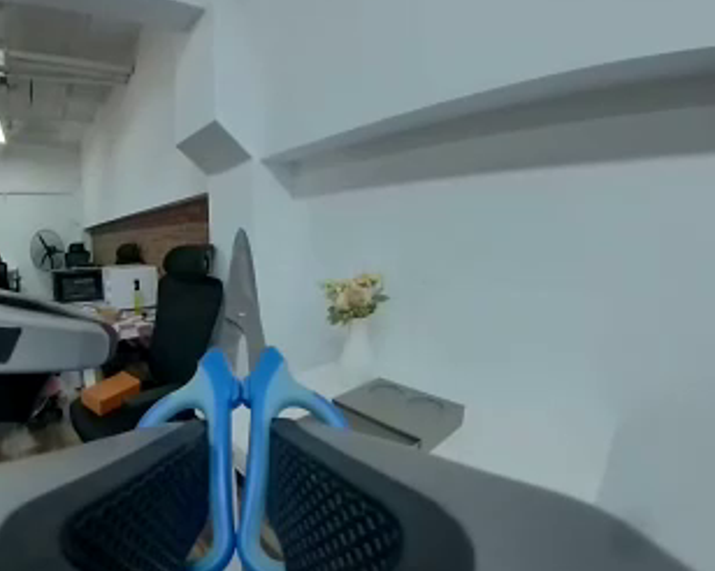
distance from camera to the spot at 49,119: 3.437 m
the spot at 128,210 observed depth: 2.701 m
the spot at 270,112 camera depth: 1.181 m
the spot at 530,430 range from camera: 0.783 m
Distance (the spot at 437,337, the spot at 270,112): 0.966 m
